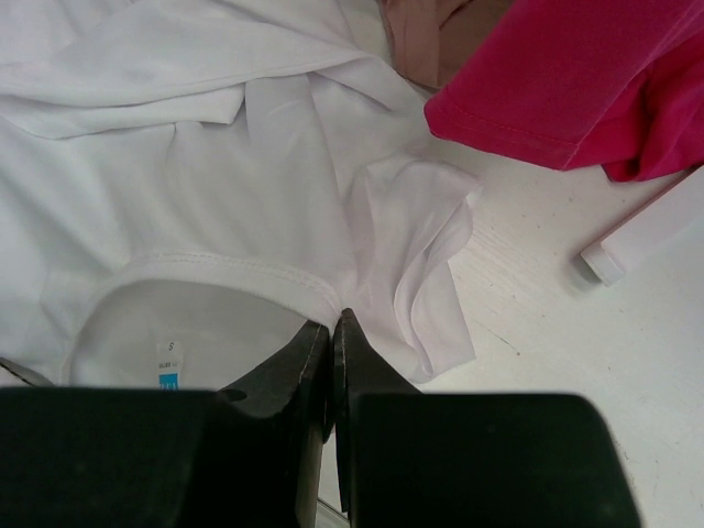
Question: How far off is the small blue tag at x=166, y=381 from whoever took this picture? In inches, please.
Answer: 10.3 inches

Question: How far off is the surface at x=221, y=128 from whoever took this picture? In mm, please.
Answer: 291 millimeters

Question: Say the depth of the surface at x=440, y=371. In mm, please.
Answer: 281 millimeters

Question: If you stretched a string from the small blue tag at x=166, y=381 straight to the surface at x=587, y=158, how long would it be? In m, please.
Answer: 0.344 meters

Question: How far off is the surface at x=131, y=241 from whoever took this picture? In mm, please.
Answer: 271 millimeters

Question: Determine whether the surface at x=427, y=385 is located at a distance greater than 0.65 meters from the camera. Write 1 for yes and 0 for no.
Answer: 0

